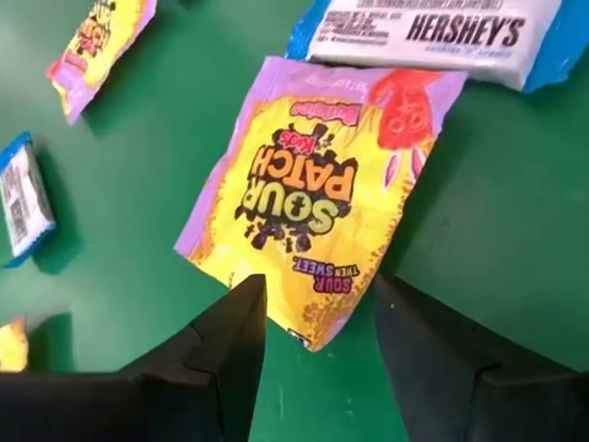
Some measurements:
Question: Say which is nearer to the lens: the spot at pixel 76,32 or the spot at pixel 520,128.
Answer: the spot at pixel 520,128

Question: Say which is nearer to the lens: the spot at pixel 302,274 or the spot at pixel 209,303.
Answer: the spot at pixel 302,274

Question: Say which is nearer to the lens: the spot at pixel 318,23 or the spot at pixel 379,305.
Answer: the spot at pixel 379,305

Question: What's the depth to the spot at pixel 233,290?
Answer: 9.2 centimetres

